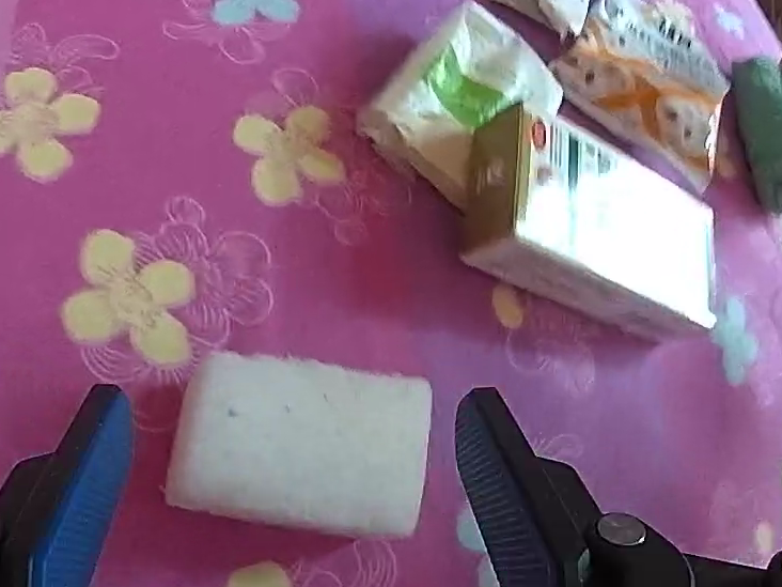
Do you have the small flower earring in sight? no
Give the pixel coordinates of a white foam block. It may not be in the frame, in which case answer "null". [300, 446]
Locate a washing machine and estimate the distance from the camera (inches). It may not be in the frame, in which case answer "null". null
